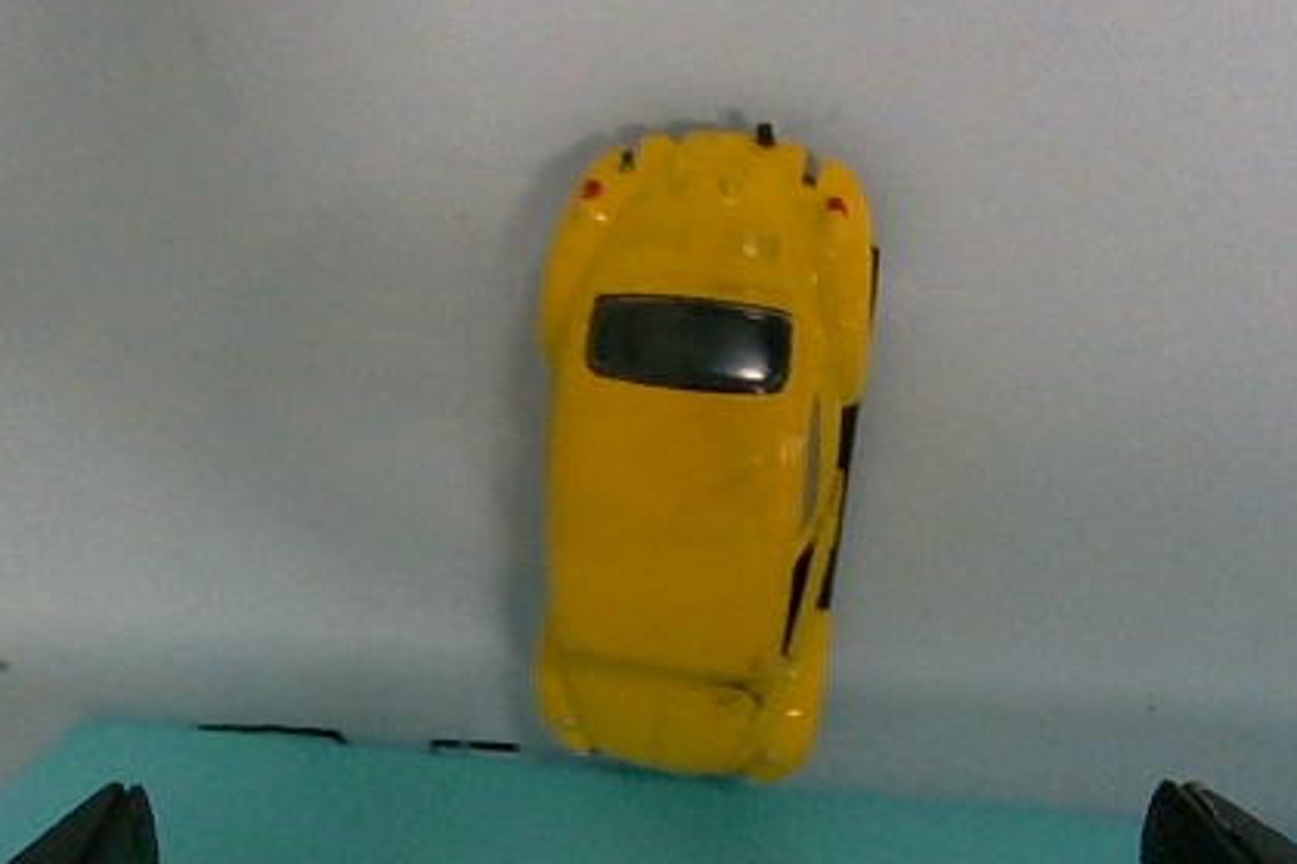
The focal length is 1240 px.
If you measured the toy at column 707, row 438 with a tape, what would you get along its longest side? Answer in a sentence.
I'd say 10 cm.
How about the toy at column 707, row 438, does it exceed 6 cm across?
nope
